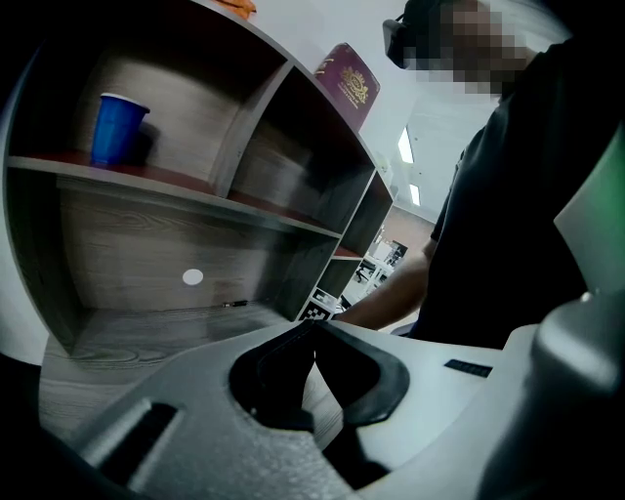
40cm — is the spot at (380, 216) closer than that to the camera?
No.
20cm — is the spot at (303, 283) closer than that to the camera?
No.
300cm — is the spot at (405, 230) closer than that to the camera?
No.
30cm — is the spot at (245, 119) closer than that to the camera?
Yes.
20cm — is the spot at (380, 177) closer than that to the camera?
No.
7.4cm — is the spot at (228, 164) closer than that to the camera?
No.
